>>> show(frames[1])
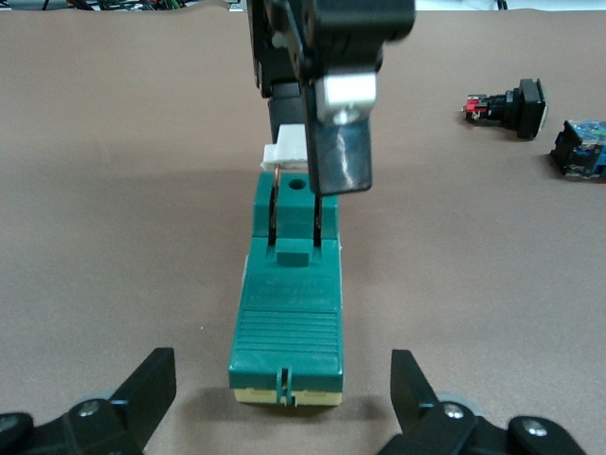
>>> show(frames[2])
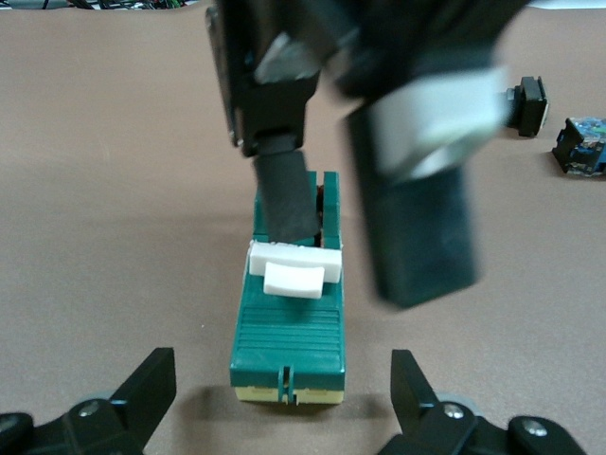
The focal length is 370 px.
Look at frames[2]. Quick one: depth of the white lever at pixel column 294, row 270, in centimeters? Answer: 14
